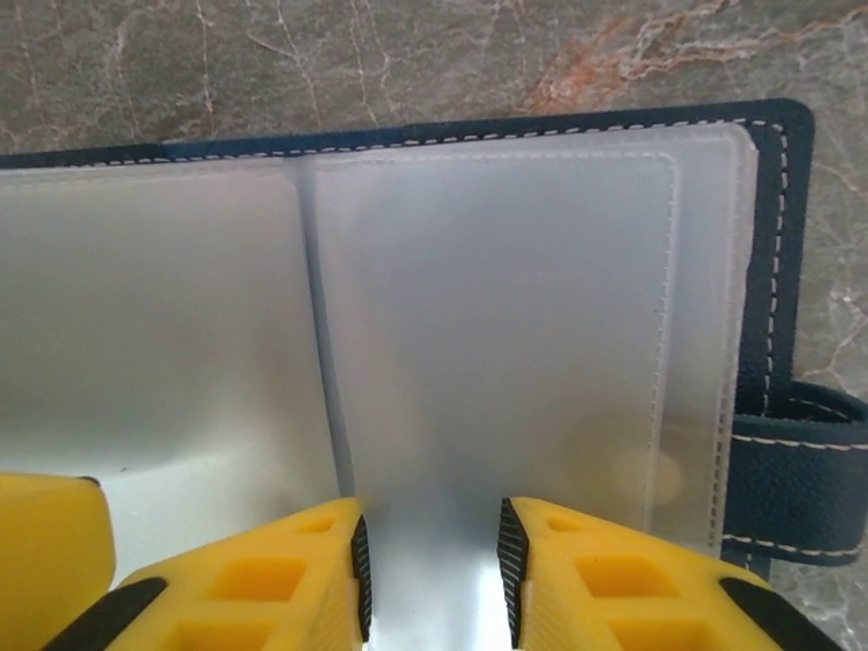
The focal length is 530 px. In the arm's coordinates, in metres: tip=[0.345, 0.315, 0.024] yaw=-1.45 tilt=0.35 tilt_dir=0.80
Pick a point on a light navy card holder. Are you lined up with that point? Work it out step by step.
Light navy card holder: at (776, 271)
Going straight down, the gripper lands at: (441, 520)
Gap right in the picture ≈ 0.050 m
Gap up in the picture ≈ 0.044 m
Picture right, in the arm's axes = (cos(yaw), sin(yaw)) = (cos(-1.45), sin(-1.45)) = (0.121, -0.993)
Picture up, in the arm's axes = (-sin(yaw), cos(yaw)) = (0.993, 0.121)
Move = gap right × picture right + gap up × picture up = 0.050 × (0.121, -0.993) + 0.044 × (0.993, 0.121) = (0.050, -0.044) m
New position = tip + move = (0.345, 0.315) + (0.050, -0.044) = (0.395, 0.271) m
Length of the move = √(0.050² + (-0.044)²) = 0.067 m
Lined up (within 0.02 m)? 0.067 ≥ 0.02, so no
